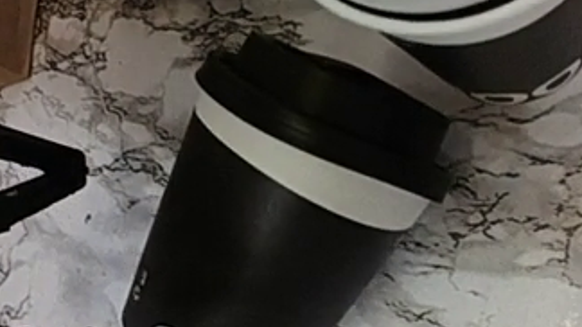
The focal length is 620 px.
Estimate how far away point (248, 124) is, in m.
0.164
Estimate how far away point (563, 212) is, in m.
0.205
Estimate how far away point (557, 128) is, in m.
0.214
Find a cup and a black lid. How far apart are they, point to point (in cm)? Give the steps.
Cup: at (306, 167), depth ≈ 16.1 cm
Black lid: at (322, 105), depth ≈ 16.6 cm
Gap across the image ≈ 1.7 cm
Depth gap = 16.6 - 16.1 = 0.5 cm
Total distance = √(gap across the image² + depth gap²) = √(1.7² + 0.5²) = 1.8 cm
